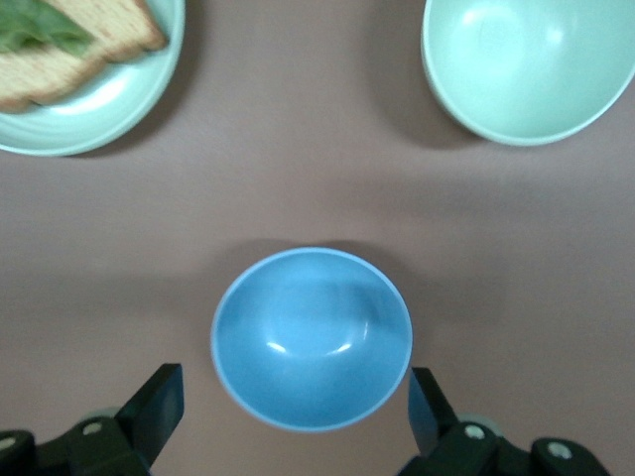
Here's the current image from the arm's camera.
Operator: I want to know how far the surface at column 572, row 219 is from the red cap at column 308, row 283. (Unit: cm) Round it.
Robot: I don't see the red cap anywhere in the frame.
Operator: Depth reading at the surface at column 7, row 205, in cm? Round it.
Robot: 29 cm
